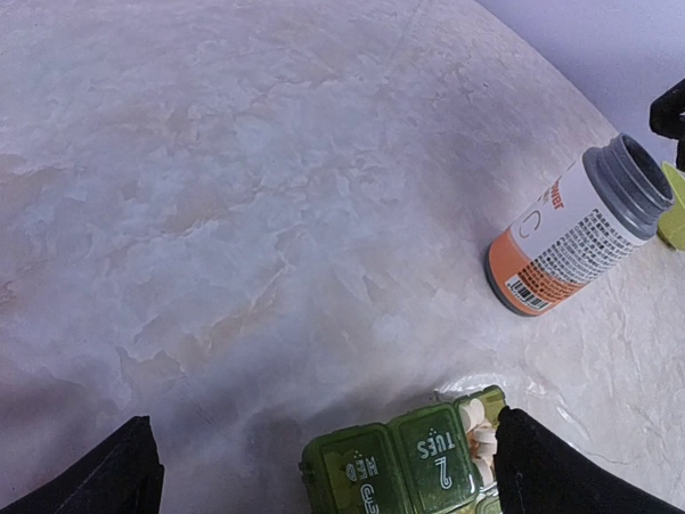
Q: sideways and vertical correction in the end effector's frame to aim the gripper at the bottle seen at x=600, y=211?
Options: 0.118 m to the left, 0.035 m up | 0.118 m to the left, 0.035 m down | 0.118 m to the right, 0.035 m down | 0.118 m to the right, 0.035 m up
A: 0.118 m to the right, 0.035 m up
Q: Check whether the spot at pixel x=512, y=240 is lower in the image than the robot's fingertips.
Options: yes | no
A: no
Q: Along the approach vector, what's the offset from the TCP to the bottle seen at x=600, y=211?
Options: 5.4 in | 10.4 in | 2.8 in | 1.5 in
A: 2.8 in
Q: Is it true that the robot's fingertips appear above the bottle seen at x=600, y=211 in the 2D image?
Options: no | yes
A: no
